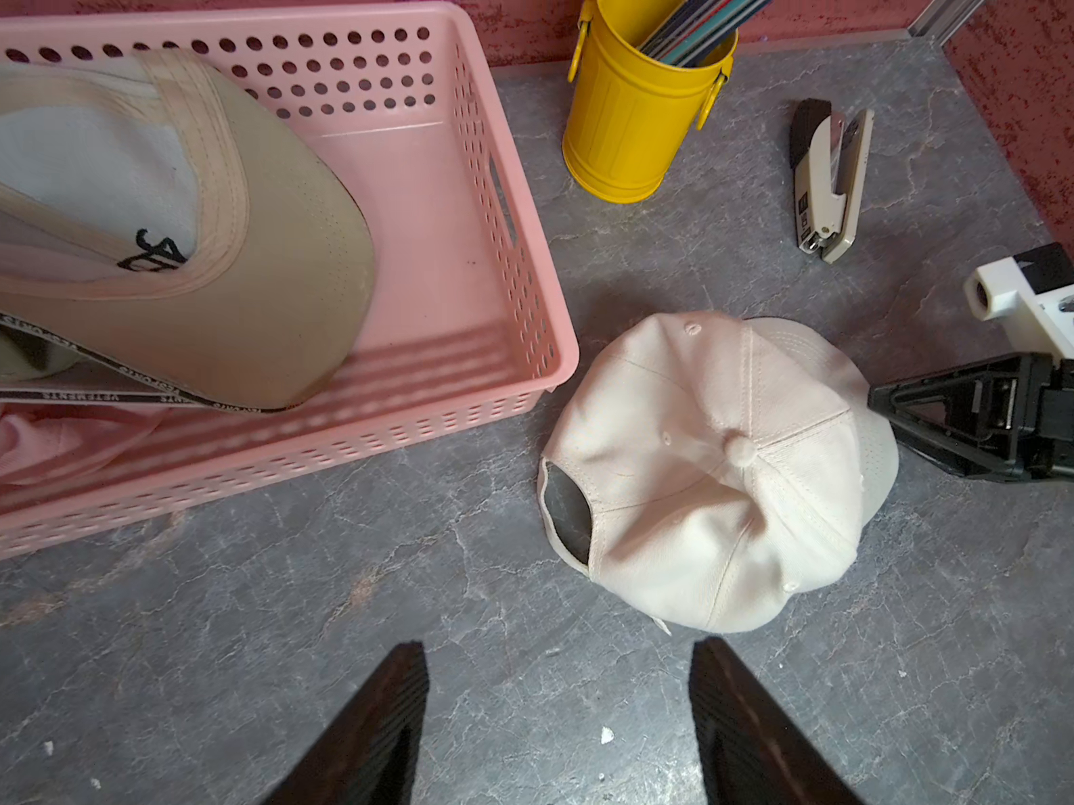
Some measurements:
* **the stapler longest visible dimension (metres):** 0.14
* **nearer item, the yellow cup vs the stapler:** yellow cup
